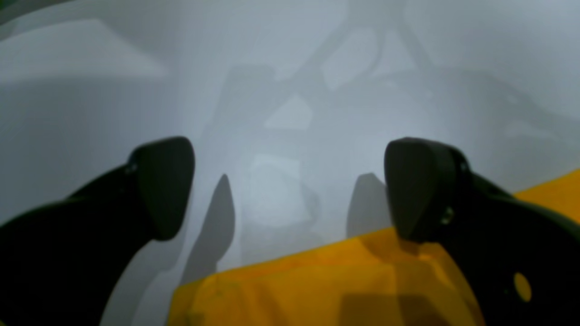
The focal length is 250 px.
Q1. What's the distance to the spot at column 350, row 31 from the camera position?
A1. 6.4 inches

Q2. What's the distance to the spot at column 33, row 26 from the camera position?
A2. 8.1 inches

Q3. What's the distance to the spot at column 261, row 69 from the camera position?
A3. 6.4 inches

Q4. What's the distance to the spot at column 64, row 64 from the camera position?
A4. 7.4 inches

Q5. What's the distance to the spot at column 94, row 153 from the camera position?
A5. 6.2 inches

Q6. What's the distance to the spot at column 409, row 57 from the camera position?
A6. 5.9 inches

